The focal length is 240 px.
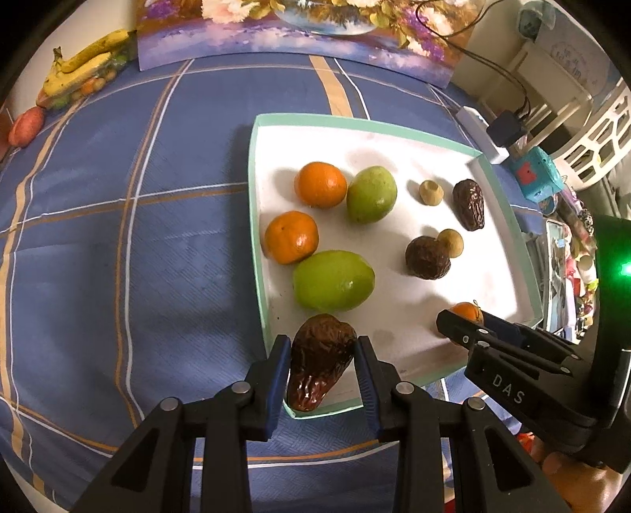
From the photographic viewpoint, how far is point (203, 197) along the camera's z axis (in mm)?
168

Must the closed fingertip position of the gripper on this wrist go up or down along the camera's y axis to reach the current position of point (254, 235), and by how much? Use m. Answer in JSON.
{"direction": "up", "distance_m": 0.060}

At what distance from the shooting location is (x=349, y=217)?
18.9cm

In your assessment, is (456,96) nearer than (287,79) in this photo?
No

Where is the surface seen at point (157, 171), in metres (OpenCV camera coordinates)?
(-0.142, -0.093, 0.164)

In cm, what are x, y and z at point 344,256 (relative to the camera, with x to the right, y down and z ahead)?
(1.5, -1.2, 14.3)

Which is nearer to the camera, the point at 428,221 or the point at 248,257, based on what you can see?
the point at 248,257

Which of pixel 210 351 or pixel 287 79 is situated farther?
pixel 287 79

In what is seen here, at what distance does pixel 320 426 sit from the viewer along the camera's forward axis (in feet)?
0.46

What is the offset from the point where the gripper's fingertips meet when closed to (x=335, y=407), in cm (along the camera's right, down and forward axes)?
(1.0, 4.5, 0.3)

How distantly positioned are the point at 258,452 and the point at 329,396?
0.06 meters

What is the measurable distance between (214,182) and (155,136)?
10.1cm

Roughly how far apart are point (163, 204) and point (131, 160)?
0.08 meters

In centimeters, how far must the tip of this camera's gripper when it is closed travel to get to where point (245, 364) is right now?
5.3

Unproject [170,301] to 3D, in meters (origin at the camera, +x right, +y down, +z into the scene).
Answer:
(-0.102, 0.017, 0.143)

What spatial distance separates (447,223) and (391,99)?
0.20 meters

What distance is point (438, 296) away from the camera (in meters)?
0.19

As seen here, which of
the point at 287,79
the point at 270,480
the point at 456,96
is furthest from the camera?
the point at 456,96

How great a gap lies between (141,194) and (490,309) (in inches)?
13.62

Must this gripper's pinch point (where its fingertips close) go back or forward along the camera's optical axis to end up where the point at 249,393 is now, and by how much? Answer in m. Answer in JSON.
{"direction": "back", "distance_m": 0.058}

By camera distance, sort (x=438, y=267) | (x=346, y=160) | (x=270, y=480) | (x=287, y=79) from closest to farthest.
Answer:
(x=270, y=480) < (x=438, y=267) < (x=346, y=160) < (x=287, y=79)

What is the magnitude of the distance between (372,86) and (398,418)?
1.256ft

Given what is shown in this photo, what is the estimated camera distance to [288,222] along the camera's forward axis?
0.480ft

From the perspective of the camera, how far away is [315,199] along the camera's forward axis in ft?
0.53

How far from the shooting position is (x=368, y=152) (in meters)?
0.22

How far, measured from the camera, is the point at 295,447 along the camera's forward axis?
0.432 feet

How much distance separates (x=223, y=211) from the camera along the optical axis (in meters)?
0.17
